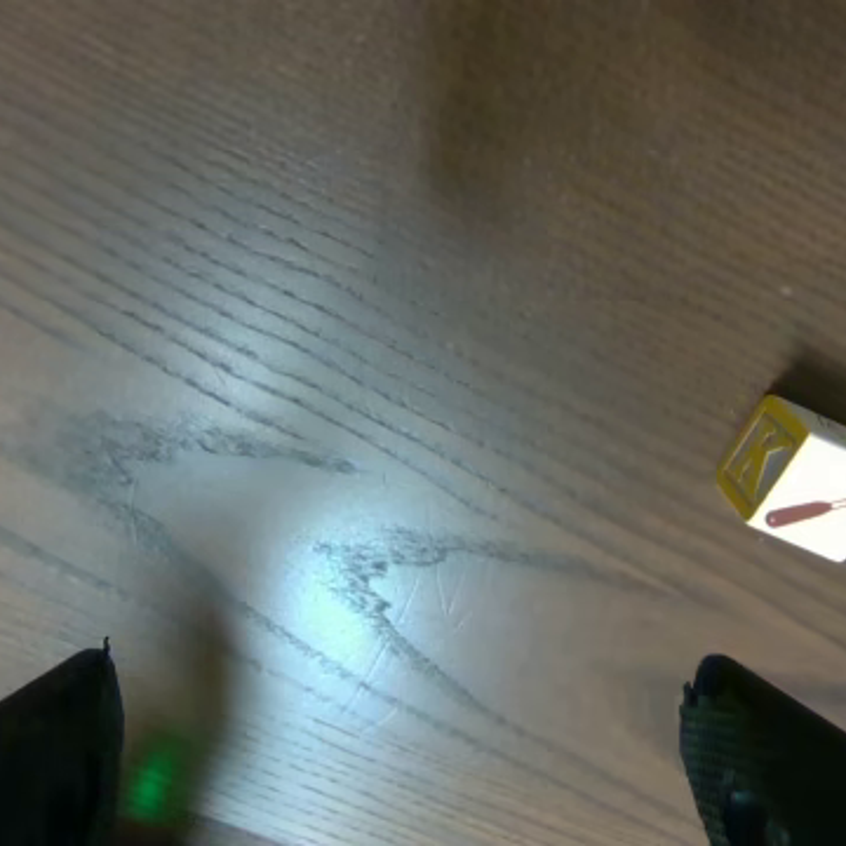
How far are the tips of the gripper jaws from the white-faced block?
about 14.8 cm
